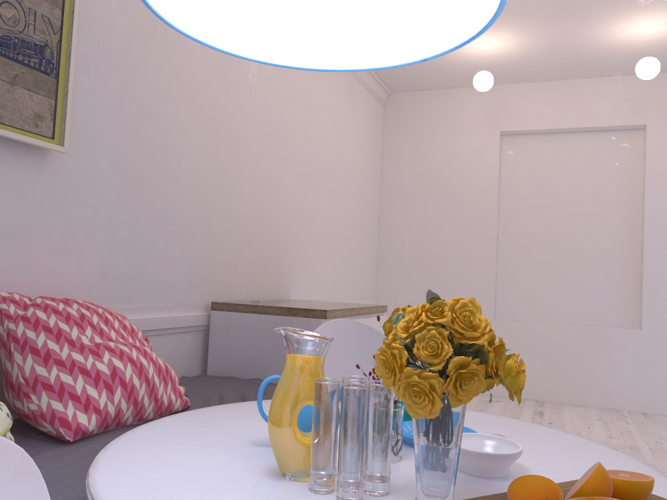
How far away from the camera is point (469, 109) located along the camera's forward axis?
18.4ft

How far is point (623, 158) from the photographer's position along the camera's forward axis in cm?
520

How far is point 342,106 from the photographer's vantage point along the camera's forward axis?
190 inches

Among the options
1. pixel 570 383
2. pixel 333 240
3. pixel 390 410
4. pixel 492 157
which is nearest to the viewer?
pixel 390 410

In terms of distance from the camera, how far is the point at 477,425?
1498 mm

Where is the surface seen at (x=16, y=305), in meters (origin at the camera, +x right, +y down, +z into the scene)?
(-1.00, 0.17, 1.83)

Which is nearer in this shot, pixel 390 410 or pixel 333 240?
pixel 390 410

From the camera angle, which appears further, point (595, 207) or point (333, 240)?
point (595, 207)

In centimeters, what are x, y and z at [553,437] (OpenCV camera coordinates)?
(54, 46, 141)

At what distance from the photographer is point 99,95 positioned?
91.1 inches

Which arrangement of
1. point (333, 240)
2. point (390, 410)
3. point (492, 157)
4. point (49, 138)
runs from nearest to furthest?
point (390, 410) → point (49, 138) → point (333, 240) → point (492, 157)

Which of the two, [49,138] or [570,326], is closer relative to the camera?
[49,138]

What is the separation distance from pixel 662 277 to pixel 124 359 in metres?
4.63

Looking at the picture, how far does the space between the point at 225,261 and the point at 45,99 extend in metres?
1.40

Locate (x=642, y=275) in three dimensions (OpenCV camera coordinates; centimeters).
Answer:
(268, 22, 501)

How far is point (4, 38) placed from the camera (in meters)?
1.85

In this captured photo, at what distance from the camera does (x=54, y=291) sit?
214 centimetres

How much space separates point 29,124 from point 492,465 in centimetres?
178

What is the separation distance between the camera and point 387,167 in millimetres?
5864

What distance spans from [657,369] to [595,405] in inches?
23.5

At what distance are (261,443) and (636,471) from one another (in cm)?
77

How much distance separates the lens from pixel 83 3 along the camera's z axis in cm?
223

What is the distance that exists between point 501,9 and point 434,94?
5053mm
